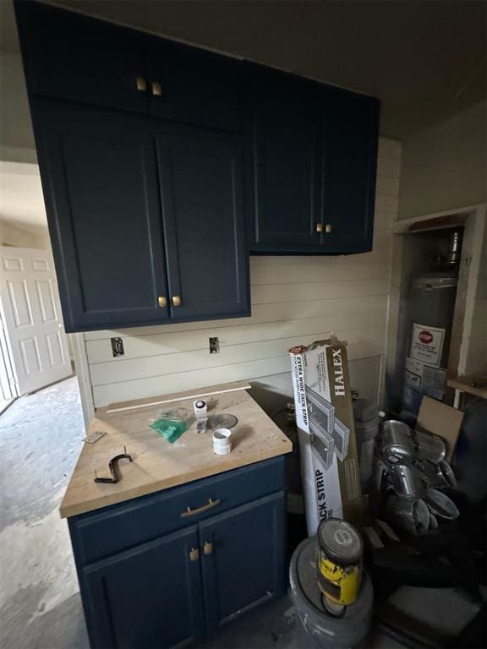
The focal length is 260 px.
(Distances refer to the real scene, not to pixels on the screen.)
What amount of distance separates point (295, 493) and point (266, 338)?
3.19 ft

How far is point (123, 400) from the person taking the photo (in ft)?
4.83

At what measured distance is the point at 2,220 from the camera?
3742 mm

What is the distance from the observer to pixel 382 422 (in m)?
1.81

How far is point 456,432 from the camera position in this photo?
159 centimetres

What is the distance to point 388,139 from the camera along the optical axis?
75.1 inches

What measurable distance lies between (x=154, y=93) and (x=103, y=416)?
150 centimetres

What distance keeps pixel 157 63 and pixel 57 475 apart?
9.52 feet

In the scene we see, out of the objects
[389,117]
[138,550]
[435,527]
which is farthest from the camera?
[389,117]

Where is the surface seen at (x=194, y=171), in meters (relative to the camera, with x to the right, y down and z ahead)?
(-0.22, -0.69, 1.15)

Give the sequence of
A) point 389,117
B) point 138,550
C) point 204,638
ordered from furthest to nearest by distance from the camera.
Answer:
1. point 389,117
2. point 204,638
3. point 138,550

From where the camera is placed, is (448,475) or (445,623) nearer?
(445,623)

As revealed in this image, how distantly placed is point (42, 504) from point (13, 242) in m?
3.98

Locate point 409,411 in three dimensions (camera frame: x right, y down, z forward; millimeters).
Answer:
(1325, 698, 2039)

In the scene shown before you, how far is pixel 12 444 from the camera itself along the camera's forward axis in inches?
102

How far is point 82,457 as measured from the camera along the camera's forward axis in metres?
1.02

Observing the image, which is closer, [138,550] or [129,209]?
[138,550]

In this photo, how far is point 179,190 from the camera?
3.74ft

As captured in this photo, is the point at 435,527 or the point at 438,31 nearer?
the point at 438,31

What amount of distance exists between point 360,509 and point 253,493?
837 millimetres

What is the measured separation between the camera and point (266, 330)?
5.77 ft

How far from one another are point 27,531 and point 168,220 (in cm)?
223

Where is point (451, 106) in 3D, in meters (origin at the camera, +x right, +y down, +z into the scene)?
(1.27, -1.33, 1.56)
